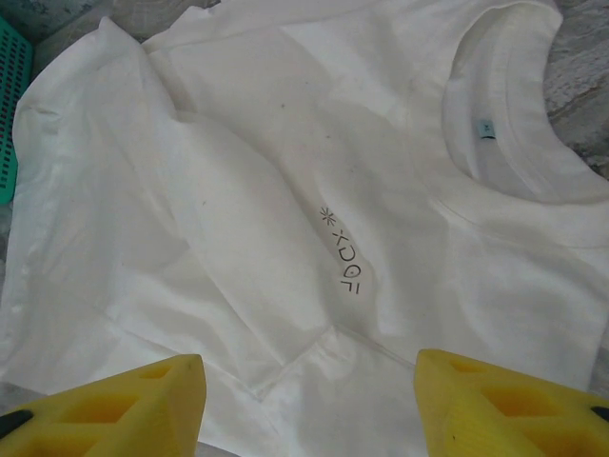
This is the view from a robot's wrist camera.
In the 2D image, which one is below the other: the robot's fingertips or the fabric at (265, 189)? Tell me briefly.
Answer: In the 2D image, the robot's fingertips are below the fabric at (265, 189).
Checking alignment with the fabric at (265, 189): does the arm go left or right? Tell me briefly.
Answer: Confirmed: left.
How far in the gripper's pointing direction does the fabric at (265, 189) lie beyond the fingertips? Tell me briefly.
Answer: 0.254 meters from the fingertips.
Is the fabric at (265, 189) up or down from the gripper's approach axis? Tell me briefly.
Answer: Move the gripper down.
